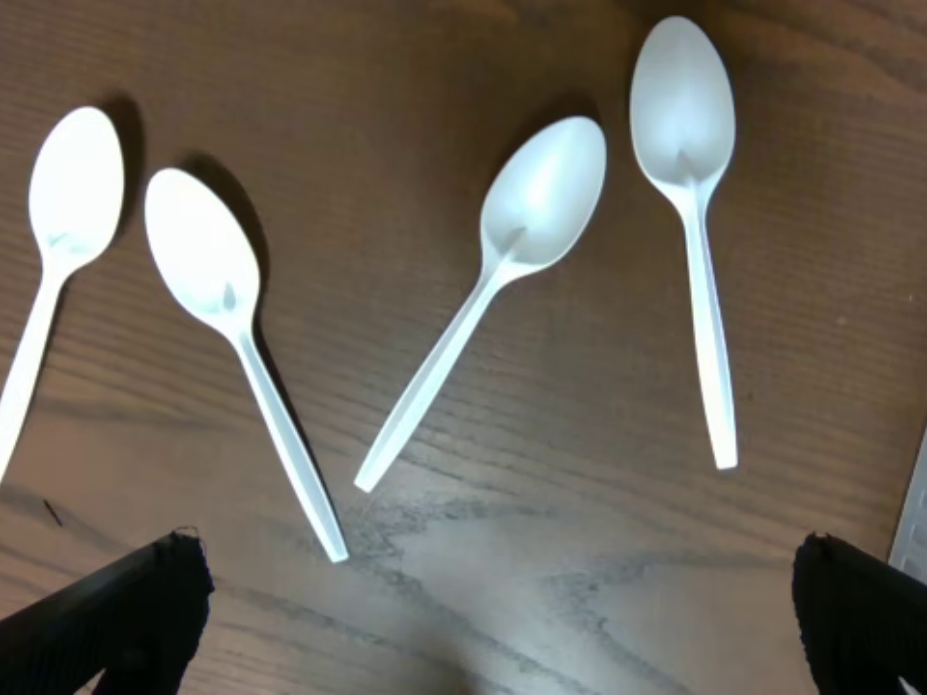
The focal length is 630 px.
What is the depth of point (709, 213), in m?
0.239
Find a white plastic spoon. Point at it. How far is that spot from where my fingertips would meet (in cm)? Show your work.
Where the fingertips would meet: pixel (486, 570), depth: about 9.5 cm
White plastic spoon: pixel (541, 195), depth: about 23.0 cm
Forward = object depth - fingertip depth = 23.0 - 9.5 = 13.5 cm
Right of the fingertips: about 1.9 cm
Down from the fingertips: about -9.0 cm
Total distance = sqrt(forward^2 + right^2 + down^2) = sqrt(13.5^2 + 1.9^2 + (-9.0)^2) = 16.3 cm
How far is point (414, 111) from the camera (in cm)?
23.9
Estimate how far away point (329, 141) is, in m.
0.242
